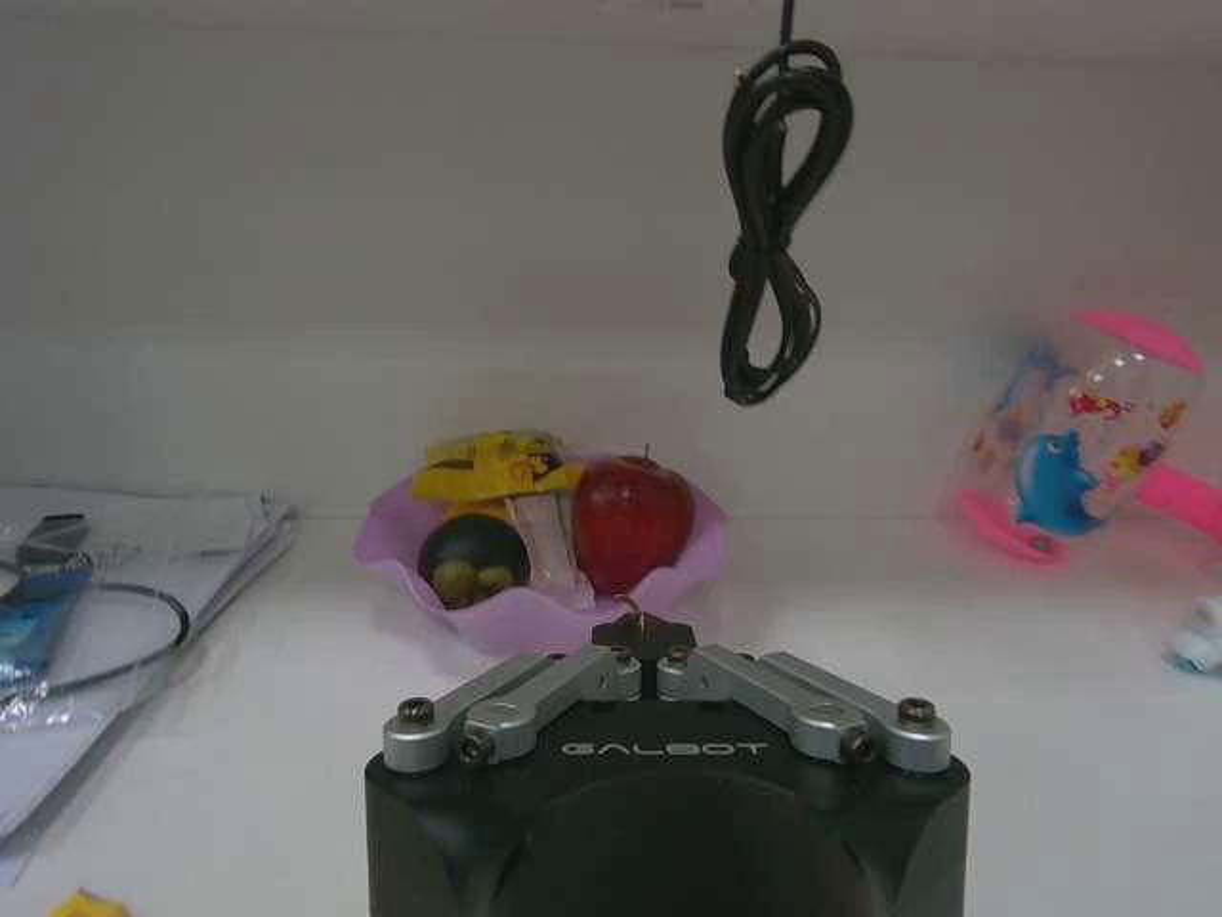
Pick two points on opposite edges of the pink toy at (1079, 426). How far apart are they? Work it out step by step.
Actual size ≈ 14.0 cm
Endpoints: (1066, 328), (1093, 529)
Size in pixels = √((1093 - 1066)² + (529 - 328)²) = 203 px
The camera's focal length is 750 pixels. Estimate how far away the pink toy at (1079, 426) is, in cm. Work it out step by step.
Distance = focal length · actual size / size in pixels = 750 · 14.0 / 203 = 51.7 cm
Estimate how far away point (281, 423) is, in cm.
53.0
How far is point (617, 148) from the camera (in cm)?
47.8
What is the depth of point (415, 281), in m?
0.50
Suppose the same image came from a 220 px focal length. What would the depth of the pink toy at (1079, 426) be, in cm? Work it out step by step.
Distance = focal length · actual size / size in pixels = 220 · 14.0 / 203 = 15.2 cm
